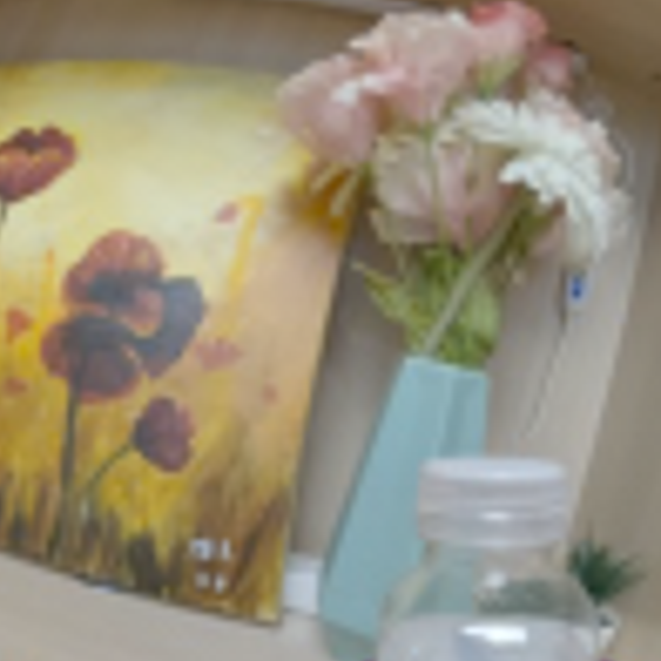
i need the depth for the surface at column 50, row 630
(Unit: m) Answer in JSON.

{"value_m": 0.304}

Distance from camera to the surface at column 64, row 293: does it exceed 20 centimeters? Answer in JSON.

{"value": true}

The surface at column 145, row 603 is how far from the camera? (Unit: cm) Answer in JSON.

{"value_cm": 37.2}

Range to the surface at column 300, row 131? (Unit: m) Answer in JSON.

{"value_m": 0.356}

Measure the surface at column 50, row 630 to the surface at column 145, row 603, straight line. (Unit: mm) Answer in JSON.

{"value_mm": 84}

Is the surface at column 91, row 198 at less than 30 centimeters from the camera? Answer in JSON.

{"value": false}

